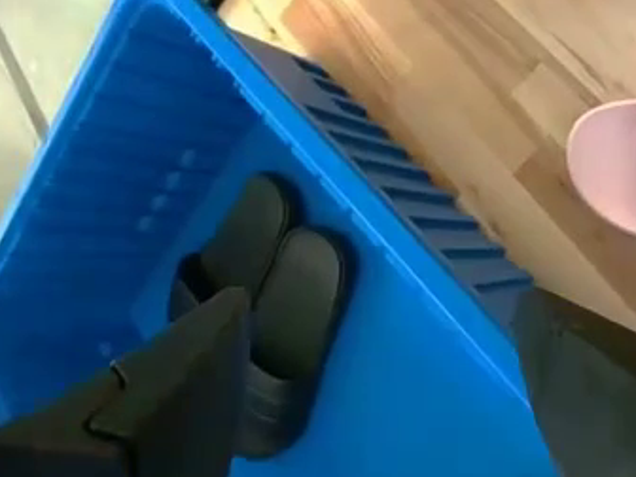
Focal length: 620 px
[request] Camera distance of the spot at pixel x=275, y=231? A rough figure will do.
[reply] about 608 mm
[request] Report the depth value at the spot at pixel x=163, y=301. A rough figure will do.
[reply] about 737 mm
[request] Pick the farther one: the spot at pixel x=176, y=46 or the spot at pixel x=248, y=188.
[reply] the spot at pixel x=248, y=188
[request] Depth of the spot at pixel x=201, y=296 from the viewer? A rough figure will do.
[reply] about 645 mm
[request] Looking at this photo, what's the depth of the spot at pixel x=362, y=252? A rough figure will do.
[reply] about 572 mm
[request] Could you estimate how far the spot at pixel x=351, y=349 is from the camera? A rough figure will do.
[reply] about 584 mm
